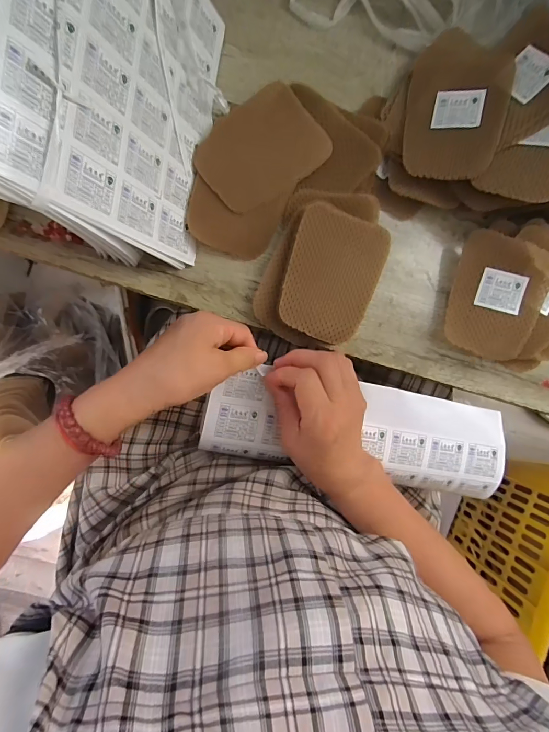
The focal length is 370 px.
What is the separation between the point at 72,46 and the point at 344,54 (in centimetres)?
29.5

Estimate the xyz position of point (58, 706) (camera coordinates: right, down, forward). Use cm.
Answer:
(-9.1, 14.4, 15.6)

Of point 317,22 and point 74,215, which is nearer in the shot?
point 74,215

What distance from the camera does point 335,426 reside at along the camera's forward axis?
0.955ft

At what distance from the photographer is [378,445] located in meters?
0.38

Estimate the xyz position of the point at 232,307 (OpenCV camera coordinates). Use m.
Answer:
(-0.043, -0.061, 0.384)

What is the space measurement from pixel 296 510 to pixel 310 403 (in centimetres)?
10.5

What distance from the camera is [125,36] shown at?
11.31 inches

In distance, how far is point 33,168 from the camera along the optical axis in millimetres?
239

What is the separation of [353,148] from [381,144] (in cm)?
3.4

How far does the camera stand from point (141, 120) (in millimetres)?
311

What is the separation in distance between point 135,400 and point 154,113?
0.25 m

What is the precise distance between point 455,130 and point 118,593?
19.07 inches

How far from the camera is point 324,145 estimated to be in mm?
380

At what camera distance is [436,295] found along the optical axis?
433 millimetres

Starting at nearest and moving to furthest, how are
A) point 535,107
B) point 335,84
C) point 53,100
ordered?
1. point 53,100
2. point 535,107
3. point 335,84

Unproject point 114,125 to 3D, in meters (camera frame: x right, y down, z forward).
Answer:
(-0.124, -0.187, 0.288)

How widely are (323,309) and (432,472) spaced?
21.1cm

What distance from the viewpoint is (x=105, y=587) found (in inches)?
7.85

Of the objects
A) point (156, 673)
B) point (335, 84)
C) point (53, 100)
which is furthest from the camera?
point (335, 84)

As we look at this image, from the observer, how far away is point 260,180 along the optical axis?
37.3cm

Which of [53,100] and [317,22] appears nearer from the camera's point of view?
[53,100]

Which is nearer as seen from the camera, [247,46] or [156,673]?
[156,673]
